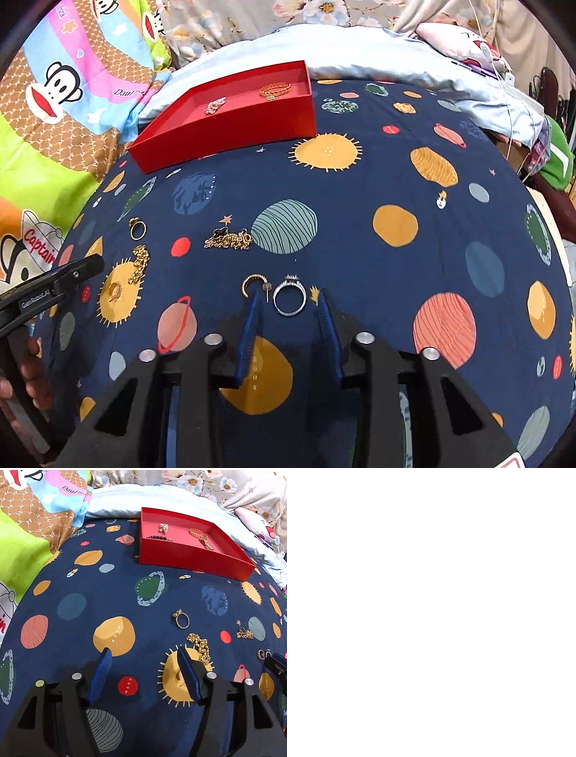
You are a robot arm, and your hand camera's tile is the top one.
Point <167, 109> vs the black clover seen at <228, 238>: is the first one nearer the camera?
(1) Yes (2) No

2

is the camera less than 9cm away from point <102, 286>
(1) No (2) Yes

1

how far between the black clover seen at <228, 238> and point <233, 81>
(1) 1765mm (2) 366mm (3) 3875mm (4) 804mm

2

